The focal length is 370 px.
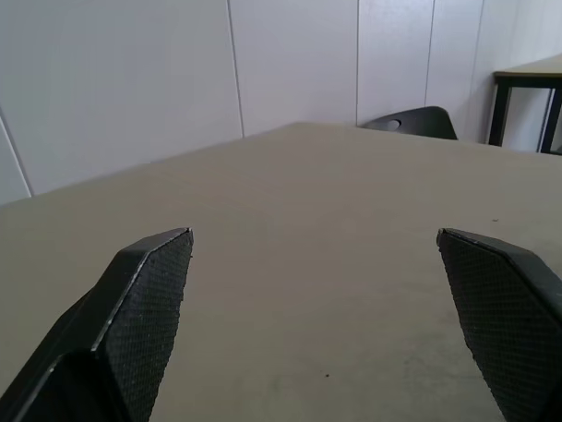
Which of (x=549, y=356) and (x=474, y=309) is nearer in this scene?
(x=549, y=356)

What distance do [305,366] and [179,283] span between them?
14.4 cm

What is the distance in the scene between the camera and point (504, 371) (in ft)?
0.244

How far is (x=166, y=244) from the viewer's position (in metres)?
0.085

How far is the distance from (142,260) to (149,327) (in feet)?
0.045

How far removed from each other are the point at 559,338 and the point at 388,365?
0.164m

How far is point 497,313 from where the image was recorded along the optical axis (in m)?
0.076

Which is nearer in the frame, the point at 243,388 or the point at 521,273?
the point at 521,273

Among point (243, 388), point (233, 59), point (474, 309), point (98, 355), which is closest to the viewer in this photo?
point (98, 355)

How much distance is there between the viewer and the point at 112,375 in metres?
0.060

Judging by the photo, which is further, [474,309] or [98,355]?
[474,309]

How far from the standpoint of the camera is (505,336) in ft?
0.242

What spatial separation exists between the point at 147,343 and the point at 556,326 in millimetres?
75

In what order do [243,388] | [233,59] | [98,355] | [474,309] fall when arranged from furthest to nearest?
[233,59] → [243,388] → [474,309] → [98,355]

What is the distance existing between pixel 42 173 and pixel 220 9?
1.349 feet

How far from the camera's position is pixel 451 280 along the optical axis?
3.80 inches

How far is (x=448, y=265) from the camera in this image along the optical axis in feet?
0.320

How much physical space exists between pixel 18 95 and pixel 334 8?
668mm

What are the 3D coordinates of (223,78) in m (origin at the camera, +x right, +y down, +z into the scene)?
(-0.110, -0.256, 0.692)

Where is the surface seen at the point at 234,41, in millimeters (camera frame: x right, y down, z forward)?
(-89, -326, 687)

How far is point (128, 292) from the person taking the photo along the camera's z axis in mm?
67

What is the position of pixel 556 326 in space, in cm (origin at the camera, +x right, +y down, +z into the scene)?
(4.7, 2.0, 6.0)

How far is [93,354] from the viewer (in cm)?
5.7
